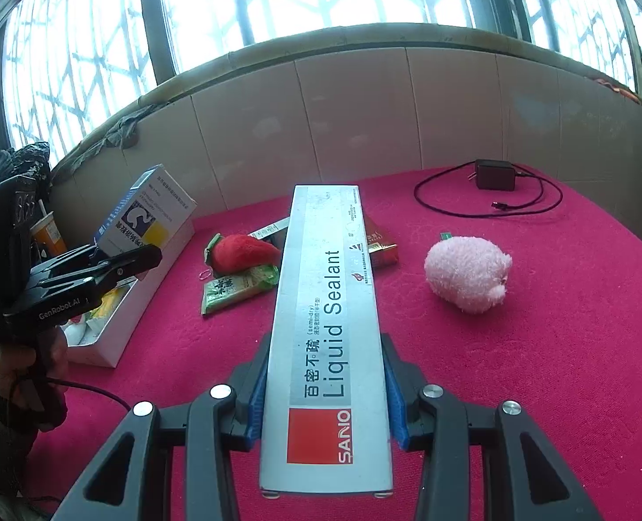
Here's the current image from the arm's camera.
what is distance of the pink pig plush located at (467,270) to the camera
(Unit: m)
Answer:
I'd say 0.186 m.
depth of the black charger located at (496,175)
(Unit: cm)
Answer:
The camera is 34.9 cm from the black charger located at (496,175).
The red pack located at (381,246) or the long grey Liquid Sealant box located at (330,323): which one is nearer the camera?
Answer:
The long grey Liquid Sealant box, it seems.
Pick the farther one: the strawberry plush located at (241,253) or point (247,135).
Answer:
point (247,135)
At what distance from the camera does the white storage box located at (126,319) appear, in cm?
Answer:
It's 25.9 cm away.
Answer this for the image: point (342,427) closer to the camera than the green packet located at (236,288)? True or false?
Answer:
true
